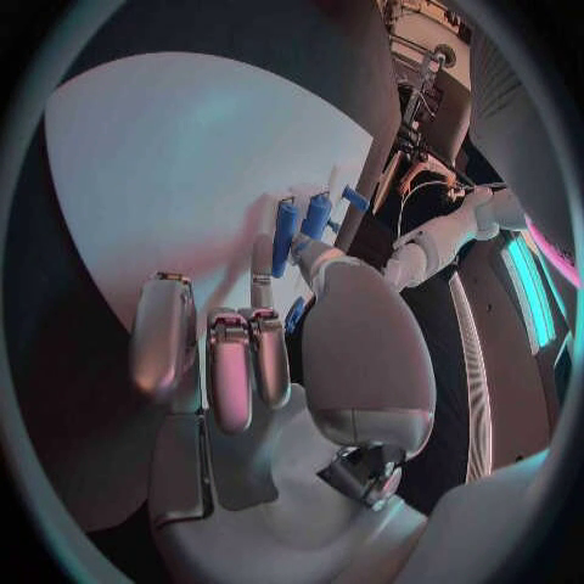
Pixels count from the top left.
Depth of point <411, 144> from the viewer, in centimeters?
Around 47.6 cm.

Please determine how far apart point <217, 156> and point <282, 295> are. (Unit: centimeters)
Around 19.2 cm.

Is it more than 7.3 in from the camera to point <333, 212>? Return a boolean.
True

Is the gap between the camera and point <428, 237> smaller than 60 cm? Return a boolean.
True

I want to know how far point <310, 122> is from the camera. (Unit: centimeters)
Around 10.5 cm.

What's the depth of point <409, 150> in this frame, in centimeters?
Around 51.2 cm.

